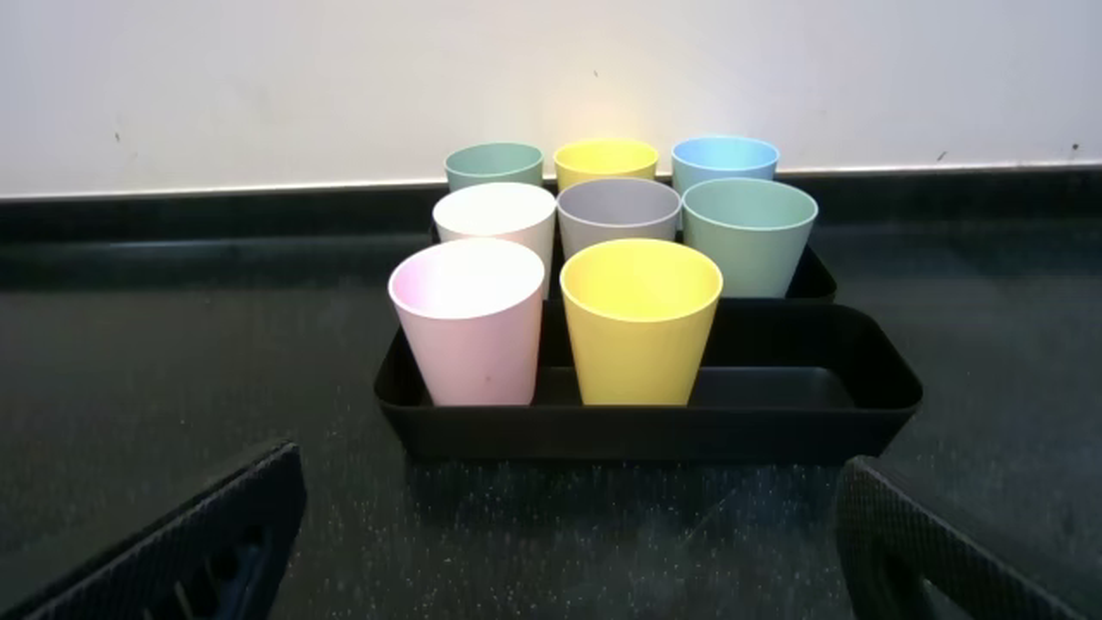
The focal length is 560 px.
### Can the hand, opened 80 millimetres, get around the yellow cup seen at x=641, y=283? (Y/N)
Y

